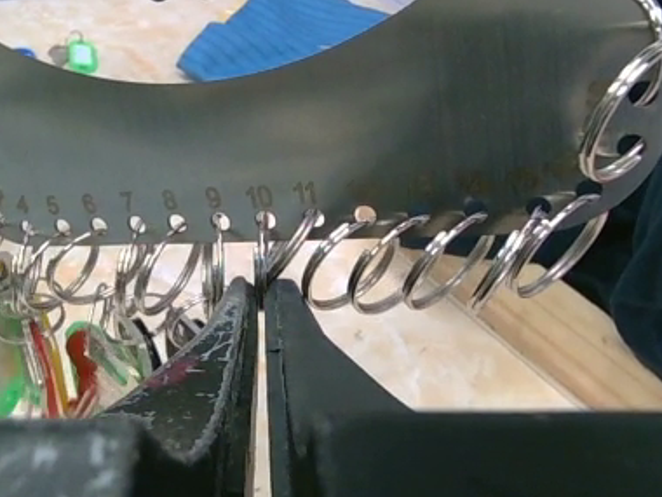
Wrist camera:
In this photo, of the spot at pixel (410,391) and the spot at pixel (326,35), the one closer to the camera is the spot at pixel (410,391).
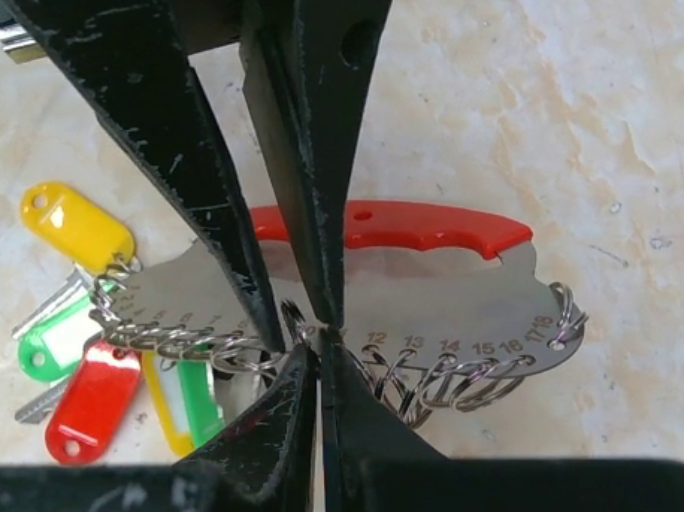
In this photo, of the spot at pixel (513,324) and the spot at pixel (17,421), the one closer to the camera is the spot at pixel (513,324).
